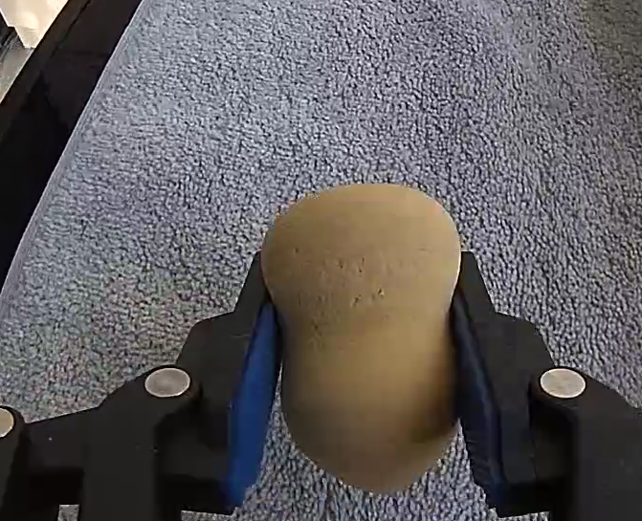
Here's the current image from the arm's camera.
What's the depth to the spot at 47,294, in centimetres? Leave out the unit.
16.6

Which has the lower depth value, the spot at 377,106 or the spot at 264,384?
spot at 264,384

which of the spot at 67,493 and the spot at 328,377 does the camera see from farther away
spot at 328,377

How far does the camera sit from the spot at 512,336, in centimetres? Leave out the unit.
9.1

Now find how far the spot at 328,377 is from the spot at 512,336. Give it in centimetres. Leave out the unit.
3.1

